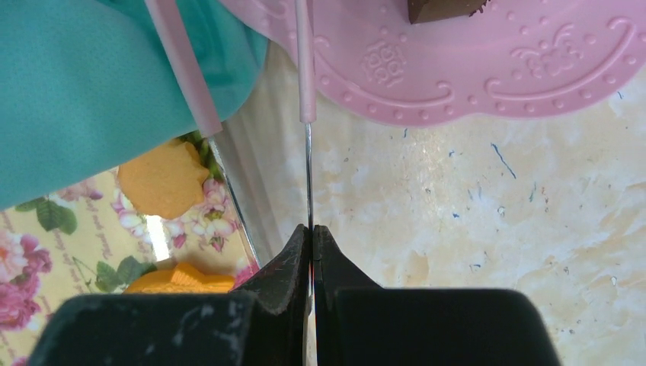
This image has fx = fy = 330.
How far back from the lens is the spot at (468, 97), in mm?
Approx. 159 millimetres
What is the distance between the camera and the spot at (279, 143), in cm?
Approx. 17.5 centimetres
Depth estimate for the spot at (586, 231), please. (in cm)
Approx. 18.7 centimetres
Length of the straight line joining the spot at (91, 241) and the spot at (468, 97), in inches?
Approx. 8.4 inches
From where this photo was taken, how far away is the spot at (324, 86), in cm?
Approx. 15.0 centimetres
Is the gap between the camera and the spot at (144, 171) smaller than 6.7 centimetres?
No
